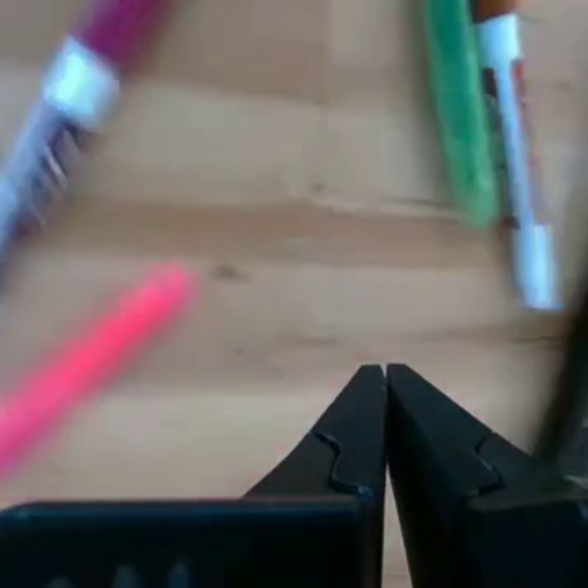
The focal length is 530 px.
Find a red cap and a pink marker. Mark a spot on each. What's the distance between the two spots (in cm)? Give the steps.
Red cap: pixel (120, 30), depth ≈ 11.8 cm
Pink marker: pixel (25, 417), depth ≈ 14.8 cm
Difference across the image ≈ 10.2 cm
Depth difference = 14.8 - 11.8 = 3.0 cm
Distance = √(difference across the image² + depth difference²) = √(10.2² + 3.0²) = 10.6 cm
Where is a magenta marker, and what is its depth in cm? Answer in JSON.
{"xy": [25, 188], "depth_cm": 12.9}
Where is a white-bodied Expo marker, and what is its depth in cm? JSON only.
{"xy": [508, 89], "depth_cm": 14.3}
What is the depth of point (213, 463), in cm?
17.5
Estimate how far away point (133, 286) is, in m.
0.146
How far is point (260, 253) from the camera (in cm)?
15.2
